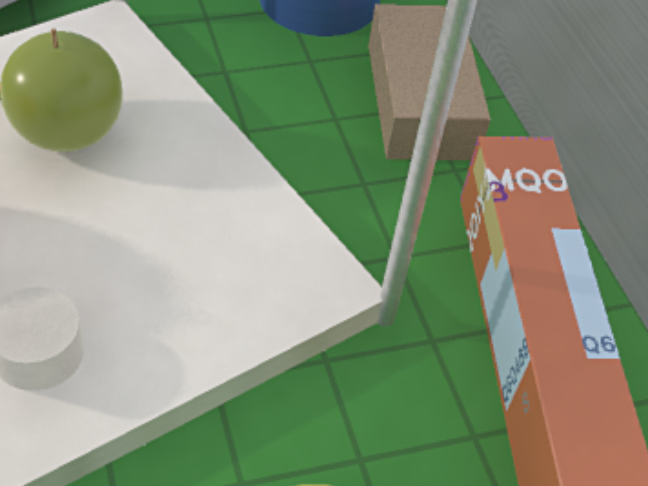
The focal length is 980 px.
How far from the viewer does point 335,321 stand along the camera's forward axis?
0.448 metres

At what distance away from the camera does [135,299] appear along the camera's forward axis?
1.460 feet

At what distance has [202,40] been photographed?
1.968ft

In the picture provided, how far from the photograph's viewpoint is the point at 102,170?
0.497 meters

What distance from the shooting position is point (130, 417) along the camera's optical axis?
40.4 centimetres

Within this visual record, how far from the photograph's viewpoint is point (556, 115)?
1137 mm

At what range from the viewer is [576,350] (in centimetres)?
41.4

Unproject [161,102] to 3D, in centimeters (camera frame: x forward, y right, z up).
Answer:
(53.4, -8.9, 7.7)

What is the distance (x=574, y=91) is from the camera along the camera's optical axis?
1092 millimetres

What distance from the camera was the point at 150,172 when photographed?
19.65 inches
